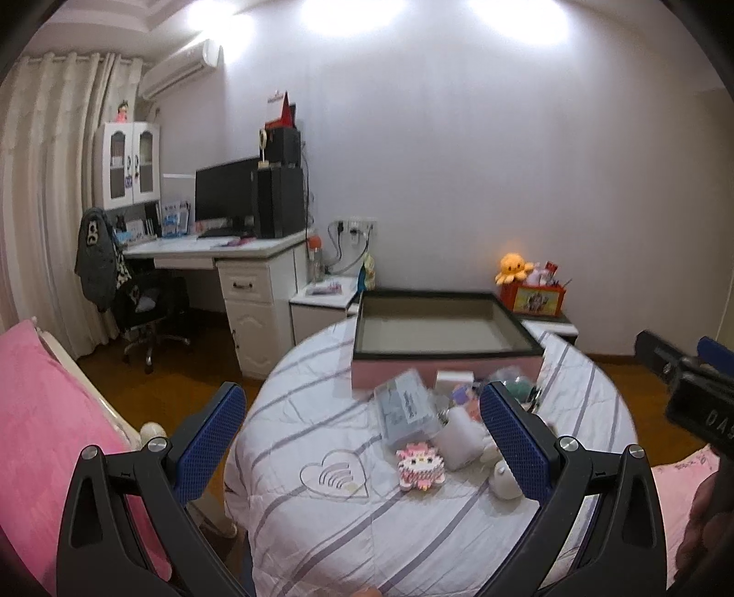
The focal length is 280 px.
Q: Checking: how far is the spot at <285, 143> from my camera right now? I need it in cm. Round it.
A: Roughly 122 centimetres from the viewpoint.
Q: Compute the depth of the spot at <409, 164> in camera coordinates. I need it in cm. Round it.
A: Roughly 136 centimetres from the viewpoint.
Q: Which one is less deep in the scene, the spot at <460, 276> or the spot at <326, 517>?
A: That's the spot at <326, 517>.
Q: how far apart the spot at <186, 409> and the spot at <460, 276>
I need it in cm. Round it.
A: Roughly 164 centimetres.
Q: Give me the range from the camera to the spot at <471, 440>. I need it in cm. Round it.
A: Maybe 24 centimetres.
